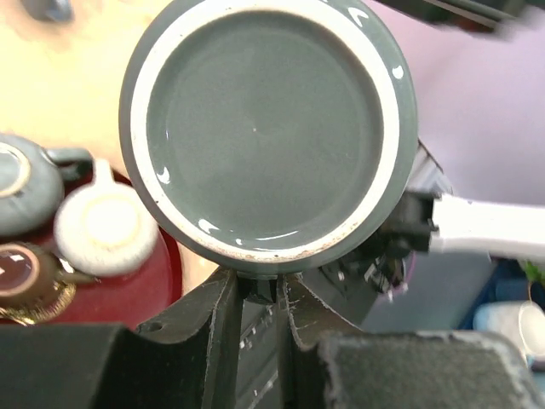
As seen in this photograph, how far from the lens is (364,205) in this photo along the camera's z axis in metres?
0.090

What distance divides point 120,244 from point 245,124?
0.275 metres

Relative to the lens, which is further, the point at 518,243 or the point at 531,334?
the point at 531,334

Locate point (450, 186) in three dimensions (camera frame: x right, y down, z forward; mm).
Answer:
(374, -46, 717)

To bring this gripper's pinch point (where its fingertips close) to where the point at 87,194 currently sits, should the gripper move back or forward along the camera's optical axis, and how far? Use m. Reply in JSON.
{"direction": "forward", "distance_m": 0.173}

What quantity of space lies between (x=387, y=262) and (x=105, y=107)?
19.23 inches

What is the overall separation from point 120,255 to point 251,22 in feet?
0.961

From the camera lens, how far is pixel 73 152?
34.1 cm

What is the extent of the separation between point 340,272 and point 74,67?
473mm

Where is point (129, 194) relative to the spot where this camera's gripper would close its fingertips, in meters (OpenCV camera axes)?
(-0.144, -0.037, 0.192)

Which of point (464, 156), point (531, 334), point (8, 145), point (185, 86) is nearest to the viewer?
point (185, 86)

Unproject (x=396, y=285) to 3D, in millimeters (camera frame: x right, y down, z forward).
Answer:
(201, 133, 562)

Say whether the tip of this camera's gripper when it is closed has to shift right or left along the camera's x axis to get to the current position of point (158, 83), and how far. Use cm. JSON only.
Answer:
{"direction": "left", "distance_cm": 2.4}

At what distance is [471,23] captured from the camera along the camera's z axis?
205 millimetres

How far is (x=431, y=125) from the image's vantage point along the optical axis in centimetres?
67.4

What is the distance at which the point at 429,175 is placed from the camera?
0.698 m

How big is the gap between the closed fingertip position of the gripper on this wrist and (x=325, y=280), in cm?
37.7

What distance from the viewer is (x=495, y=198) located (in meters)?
0.675

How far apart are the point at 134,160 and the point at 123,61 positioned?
457 mm

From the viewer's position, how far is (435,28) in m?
0.563

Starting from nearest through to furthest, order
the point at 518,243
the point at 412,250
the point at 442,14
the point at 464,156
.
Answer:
1. the point at 442,14
2. the point at 518,243
3. the point at 412,250
4. the point at 464,156

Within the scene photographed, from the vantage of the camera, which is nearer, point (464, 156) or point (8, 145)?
point (8, 145)

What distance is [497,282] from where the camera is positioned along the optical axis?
67.5cm

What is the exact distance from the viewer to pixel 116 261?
1.049ft

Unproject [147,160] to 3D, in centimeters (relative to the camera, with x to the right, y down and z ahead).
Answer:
(-3.6, -1.3, 9.3)

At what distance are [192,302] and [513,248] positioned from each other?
16.94 inches

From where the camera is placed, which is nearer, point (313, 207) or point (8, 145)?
point (313, 207)
